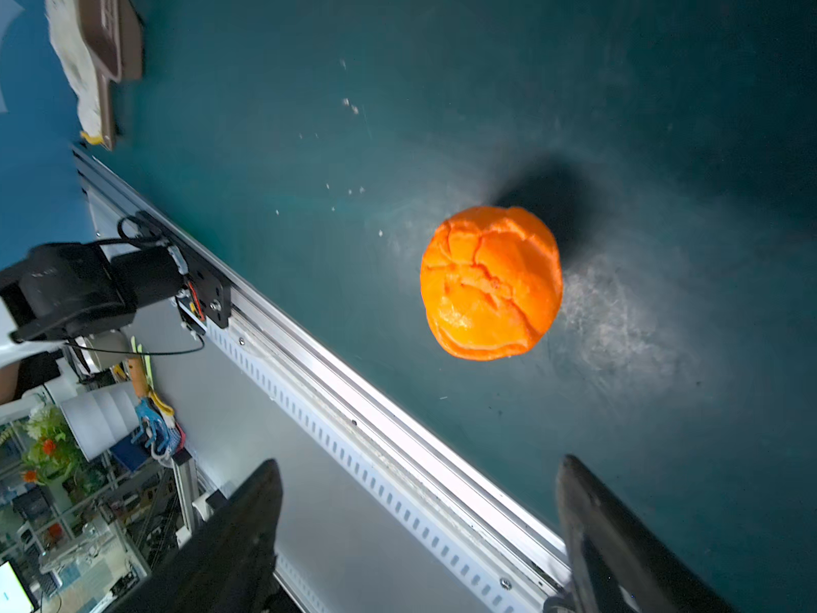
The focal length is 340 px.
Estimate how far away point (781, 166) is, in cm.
13.2
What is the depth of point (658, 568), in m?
0.061
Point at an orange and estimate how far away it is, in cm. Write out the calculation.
Position in the image: (490, 264)
Edges: (422, 293), (561, 271)
Size in the image = sqrt((561 - 422)^2 + (293 - 271)^2) = 141 px
Actual size ≈ 6.3 cm
Depth = focal length * actual size / size in the image = 340 * 6.3 / 141 = 15.2 cm
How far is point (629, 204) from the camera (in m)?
0.162
